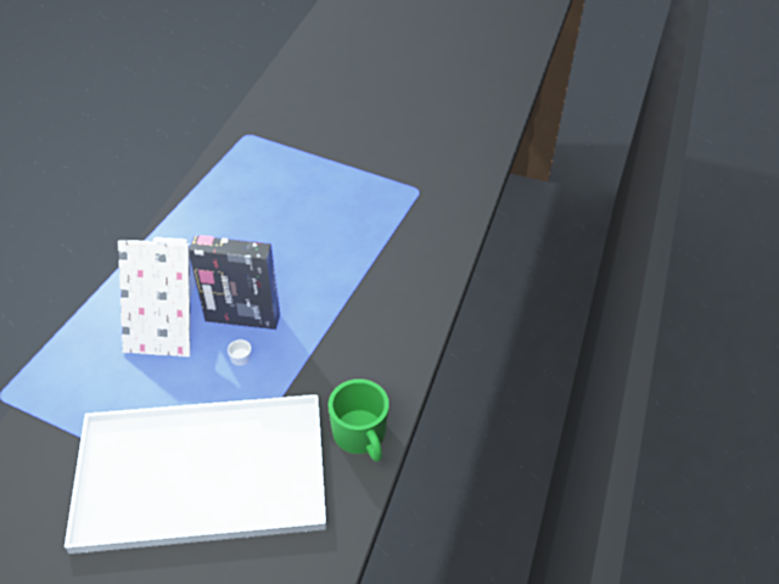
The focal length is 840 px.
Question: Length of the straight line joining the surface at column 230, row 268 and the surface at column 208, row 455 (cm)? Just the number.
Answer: 24.8

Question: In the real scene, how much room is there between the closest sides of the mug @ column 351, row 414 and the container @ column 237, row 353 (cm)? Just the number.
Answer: 15.5

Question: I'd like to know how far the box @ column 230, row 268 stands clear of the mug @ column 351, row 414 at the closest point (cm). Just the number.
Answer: 17.1

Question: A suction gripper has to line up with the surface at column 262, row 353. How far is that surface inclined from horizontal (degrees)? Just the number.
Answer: 0

